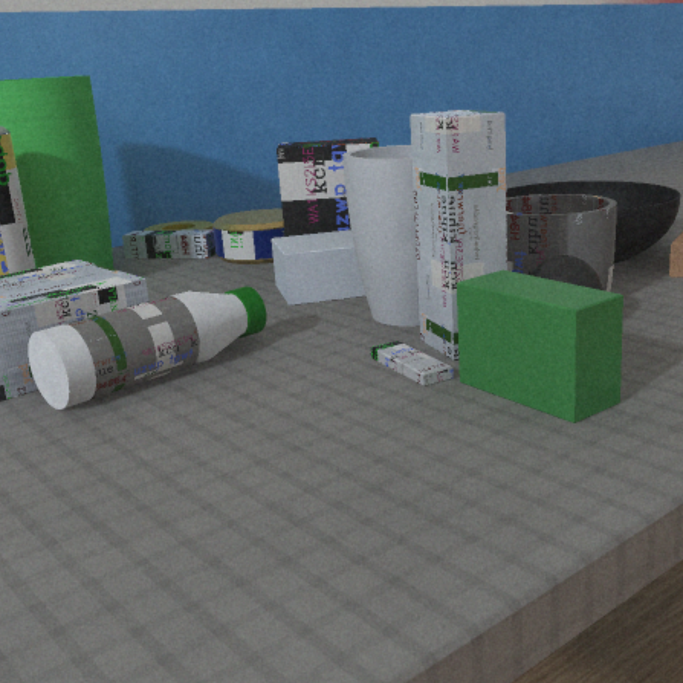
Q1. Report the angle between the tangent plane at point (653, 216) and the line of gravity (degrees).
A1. About 7°

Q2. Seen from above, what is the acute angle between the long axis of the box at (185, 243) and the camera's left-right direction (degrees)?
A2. About 15°

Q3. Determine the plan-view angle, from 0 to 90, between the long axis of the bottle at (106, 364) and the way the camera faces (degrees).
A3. About 48°

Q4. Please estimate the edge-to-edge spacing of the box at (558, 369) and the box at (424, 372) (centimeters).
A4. About 0.7 cm

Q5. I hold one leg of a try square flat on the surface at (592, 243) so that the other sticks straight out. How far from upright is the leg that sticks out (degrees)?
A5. About 88°

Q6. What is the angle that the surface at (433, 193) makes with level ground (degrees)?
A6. About 90°

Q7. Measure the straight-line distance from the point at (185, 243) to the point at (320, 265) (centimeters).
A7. About 22.0 cm

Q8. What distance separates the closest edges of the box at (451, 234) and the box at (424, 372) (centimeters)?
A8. About 1.6 cm

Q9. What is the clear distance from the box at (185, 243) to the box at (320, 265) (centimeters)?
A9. About 13.6 cm

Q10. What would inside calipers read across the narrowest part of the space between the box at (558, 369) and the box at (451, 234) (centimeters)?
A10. About 2.3 cm

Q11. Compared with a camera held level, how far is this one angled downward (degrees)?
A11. About 18°

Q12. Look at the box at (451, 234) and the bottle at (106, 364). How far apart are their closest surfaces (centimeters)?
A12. About 9.4 cm

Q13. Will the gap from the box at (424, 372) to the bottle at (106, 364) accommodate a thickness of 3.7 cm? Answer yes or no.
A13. Yes

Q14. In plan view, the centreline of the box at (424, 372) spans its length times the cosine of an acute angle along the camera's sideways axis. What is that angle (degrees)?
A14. About 63°

